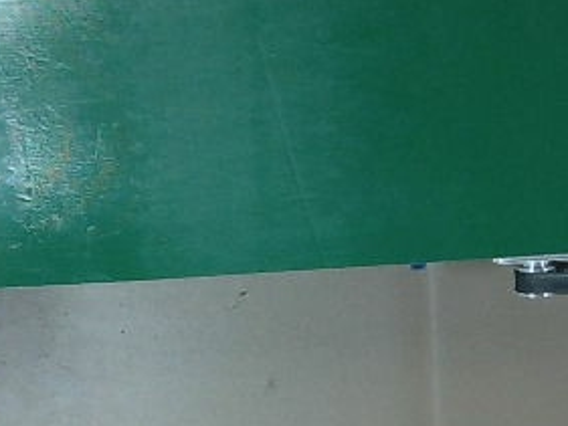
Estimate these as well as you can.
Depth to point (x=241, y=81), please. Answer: The camera is 399 mm from point (x=241, y=81).
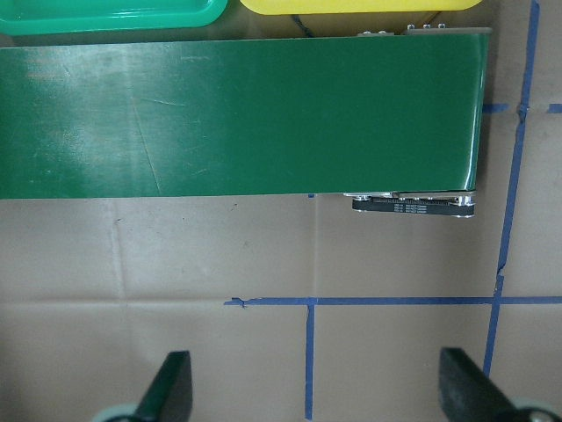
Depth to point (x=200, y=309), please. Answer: The camera is 531 mm from point (x=200, y=309).
